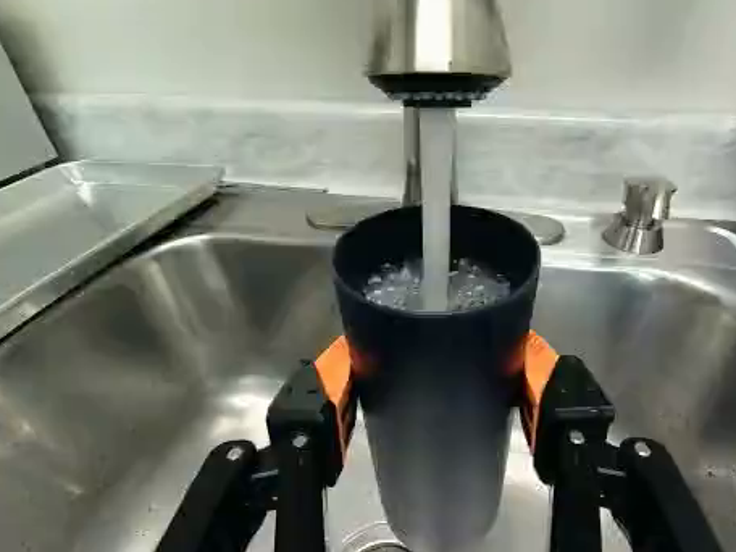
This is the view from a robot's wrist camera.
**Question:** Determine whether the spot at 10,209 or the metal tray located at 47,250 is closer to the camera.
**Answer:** The metal tray located at 47,250

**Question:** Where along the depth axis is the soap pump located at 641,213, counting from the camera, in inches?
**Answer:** About 11.5 in

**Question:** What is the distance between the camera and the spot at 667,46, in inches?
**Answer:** About 12.2 in

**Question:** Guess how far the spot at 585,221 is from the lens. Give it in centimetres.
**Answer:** About 35.1 cm

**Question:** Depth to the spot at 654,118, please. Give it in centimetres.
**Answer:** About 33.0 cm

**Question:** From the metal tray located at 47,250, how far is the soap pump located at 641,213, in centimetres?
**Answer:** About 54.2 cm

